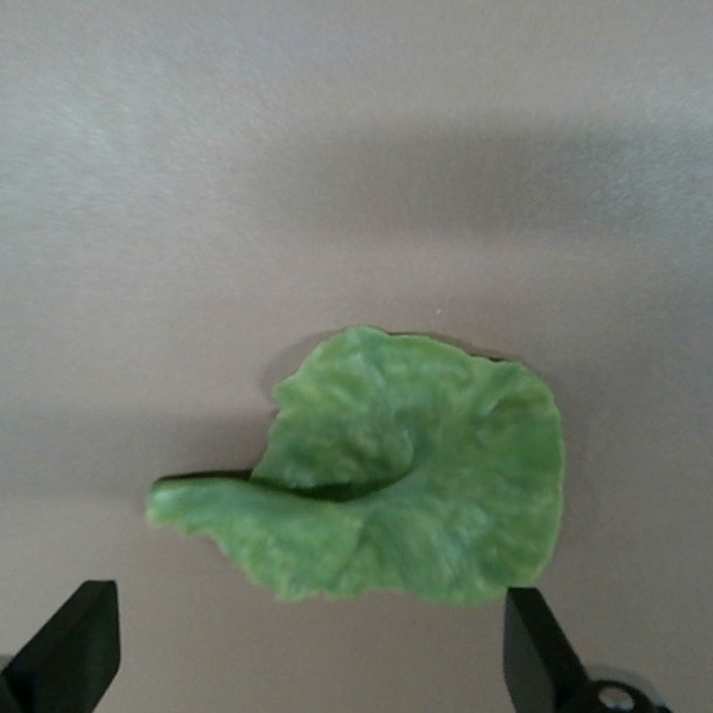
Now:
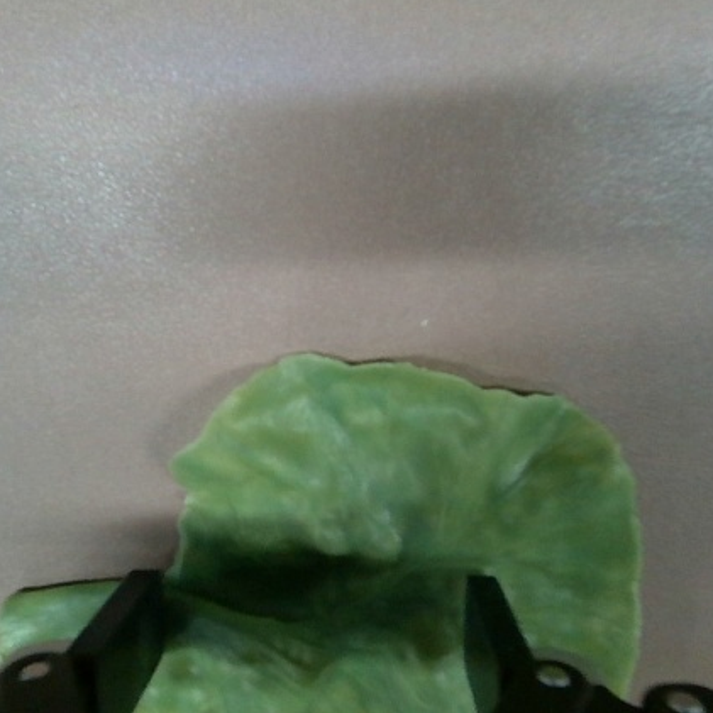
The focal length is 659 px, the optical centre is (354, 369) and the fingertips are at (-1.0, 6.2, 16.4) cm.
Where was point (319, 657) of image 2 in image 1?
[355, 525]
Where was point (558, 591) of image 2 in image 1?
[511, 488]
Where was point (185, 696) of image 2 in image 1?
[268, 553]
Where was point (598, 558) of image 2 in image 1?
[537, 466]
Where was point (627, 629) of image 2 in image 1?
[553, 511]
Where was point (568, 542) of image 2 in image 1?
[518, 455]
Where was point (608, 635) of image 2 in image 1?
[541, 516]
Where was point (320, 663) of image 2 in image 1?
[356, 529]
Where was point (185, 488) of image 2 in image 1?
[278, 407]
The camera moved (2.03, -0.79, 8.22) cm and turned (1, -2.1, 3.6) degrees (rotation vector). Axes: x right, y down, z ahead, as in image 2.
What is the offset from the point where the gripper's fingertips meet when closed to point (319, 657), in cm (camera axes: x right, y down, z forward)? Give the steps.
Match in image 1: (355, 525)
Lens distortion: small
Without the rotation = (355, 525) rotated by (-1, 2.1, -3.6) degrees = (389, 536)
Disparity in y = 536 − 657 = -121 px
Pixels from centre = 536 − 369 = 167 px
Depth = (focal length × move down − pixels from centre × move ahead) / disparity = (659 × (-0.79) − 167 × 8.22) / (-121) = (-520.61 − 1372.74) / (-121) = -1893.35 / (-121) = 15.6 cm
Right of the camera = (x − centre x) × depth / focal length = (319 − 354) × 15.6 / 659 = -0.8 cm
Down from the camera = (y − centre y) × depth / focal length = (657 − 369) × 15.6 / 659 = 6.8 cm
Offset = (right, down, depth) − fingertips = (-0.8, 6.8, 15.6) − (-1.0, 6.2, 16.4) = (0.2, 0.6, -0.8) cm
Would the fingertips close on that exact spot? yes
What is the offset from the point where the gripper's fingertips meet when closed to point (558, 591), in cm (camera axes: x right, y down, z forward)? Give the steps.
Match in image 1: (511, 488)
Lens distortion: small
Without the rotation = (511, 488) rotated by (-1, 2.1, -3.6) degrees = (545, 490)
Disparity in y = 490 − 591 = -101 px
Pixels from centre = 490 − 369 = 121 px
Depth = (focal length × move down − pixels from centre × move ahead) / disparity = (659 × (-0.79) − 121 × 8.22) / (-101) = (-520.61 − 994.62) / (-101) = -1515.23 / (-101) = 15.0 cm
Right of the camera = (x − centre x) × depth / focal length = (558 − 354) × 15.0 / 659 = 4.6 cm
Down from the camera = (y − centre y) × depth / focal length = (591 − 369) × 15.0 / 659 = 5.1 cm
Offset = (right, down, depth) − fingertips = (4.6, 5.1, 15.0) − (-1.0, 6.2, 16.4) = (5.6, -1.1, -1.4) cm
Would the fingertips close on that exact spot? no
